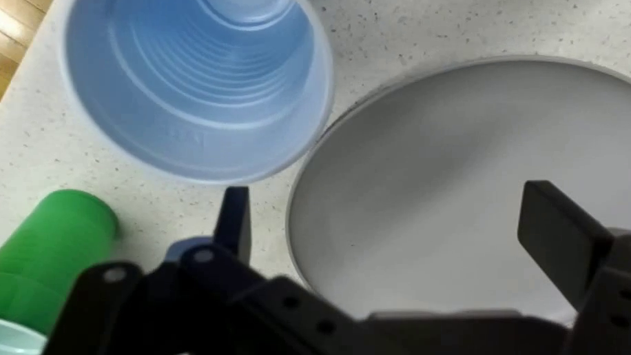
Estimate, in the real 3D scene, the distance from the gray plate at pixel (452, 180) to the blue cup at pixel (196, 62). In millimeters, please. Return JSON.
=> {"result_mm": 189}
which is deeper the gray plate at pixel (452, 180) or the blue cup at pixel (196, 62)
Return JSON.
=> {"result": "gray plate"}
Camera-wise, the spot at (238, 93) or the spot at (256, 176), which is closer? Return JSON.
=> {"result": "spot at (256, 176)"}
